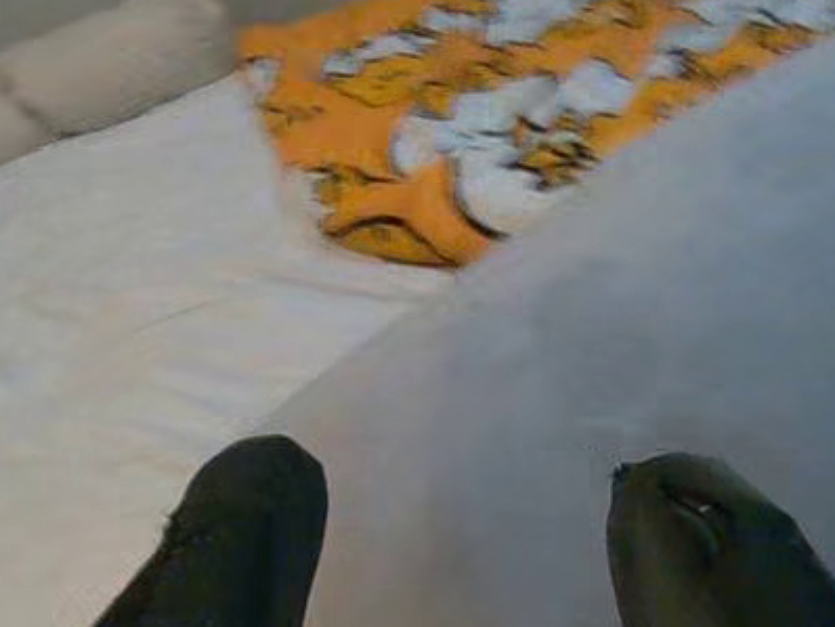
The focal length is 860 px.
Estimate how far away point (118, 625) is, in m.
0.068
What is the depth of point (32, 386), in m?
0.569
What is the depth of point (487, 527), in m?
0.190
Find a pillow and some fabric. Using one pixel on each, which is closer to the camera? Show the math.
Pillow: pixel (101, 70), depth ≈ 96.7 cm
Fabric: pixel (437, 112), depth ≈ 71.0 cm
Depths: 71.0 < 96.7
Closer to the camera: fabric
